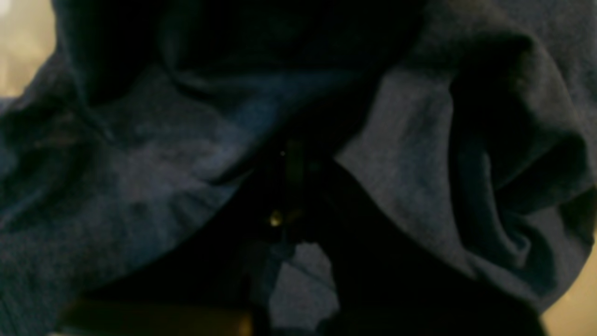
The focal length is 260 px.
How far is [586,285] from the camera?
6.32 inches

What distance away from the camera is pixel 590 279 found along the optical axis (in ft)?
0.528

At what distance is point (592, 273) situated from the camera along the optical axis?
0.161 metres
